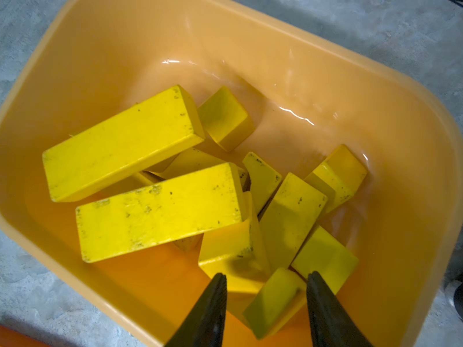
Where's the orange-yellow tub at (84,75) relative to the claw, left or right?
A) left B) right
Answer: A)
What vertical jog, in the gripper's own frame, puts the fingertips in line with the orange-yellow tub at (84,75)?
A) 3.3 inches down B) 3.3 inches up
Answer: B)
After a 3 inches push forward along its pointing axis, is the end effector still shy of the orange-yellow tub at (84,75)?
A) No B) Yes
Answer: B)
